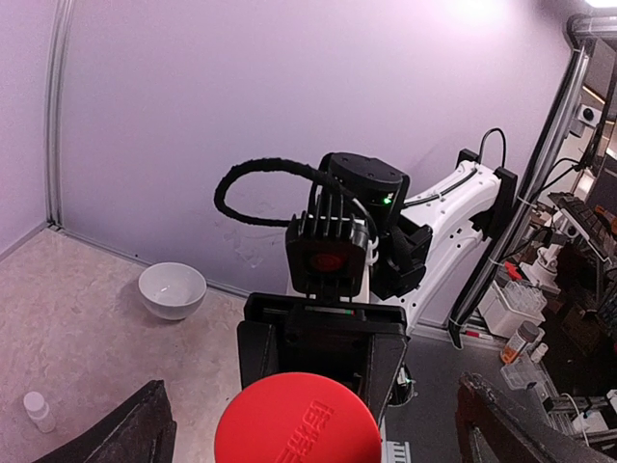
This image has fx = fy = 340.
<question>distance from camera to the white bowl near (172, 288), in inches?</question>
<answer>23.0</answer>
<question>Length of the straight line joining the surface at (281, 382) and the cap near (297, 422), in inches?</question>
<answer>0.5</answer>
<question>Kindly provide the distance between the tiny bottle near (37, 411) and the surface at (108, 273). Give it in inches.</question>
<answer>14.1</answer>
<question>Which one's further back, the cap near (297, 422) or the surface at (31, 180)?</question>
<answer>surface at (31, 180)</answer>
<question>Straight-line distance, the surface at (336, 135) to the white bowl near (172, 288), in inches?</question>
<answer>16.0</answer>
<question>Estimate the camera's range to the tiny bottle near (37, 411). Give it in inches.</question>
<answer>10.8</answer>
